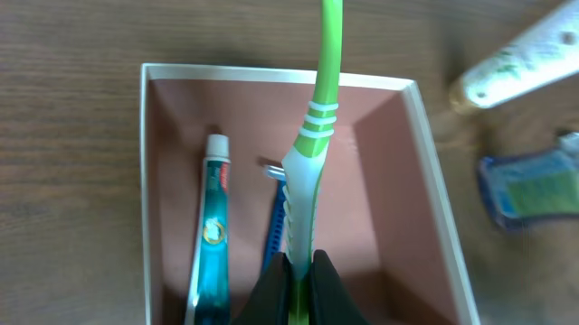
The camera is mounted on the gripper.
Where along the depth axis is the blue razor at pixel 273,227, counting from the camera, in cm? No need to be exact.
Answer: I'd say 25 centimeters.
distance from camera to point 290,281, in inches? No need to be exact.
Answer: Maybe 3 inches.
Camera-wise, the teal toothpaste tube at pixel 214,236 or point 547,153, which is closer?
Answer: The teal toothpaste tube at pixel 214,236, it seems.
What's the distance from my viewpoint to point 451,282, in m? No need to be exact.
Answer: Roughly 0.20 meters from the viewpoint.
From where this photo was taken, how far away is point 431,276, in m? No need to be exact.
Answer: Roughly 0.22 meters from the viewpoint.
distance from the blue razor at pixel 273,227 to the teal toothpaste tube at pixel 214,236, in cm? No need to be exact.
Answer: roughly 5 centimeters
